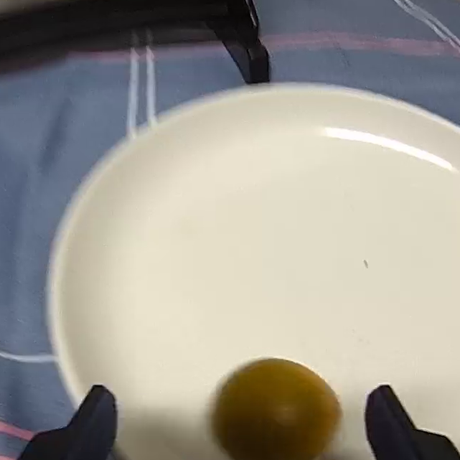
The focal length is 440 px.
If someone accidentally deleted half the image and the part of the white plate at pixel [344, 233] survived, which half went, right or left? left
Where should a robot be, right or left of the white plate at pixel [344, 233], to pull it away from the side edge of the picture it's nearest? left
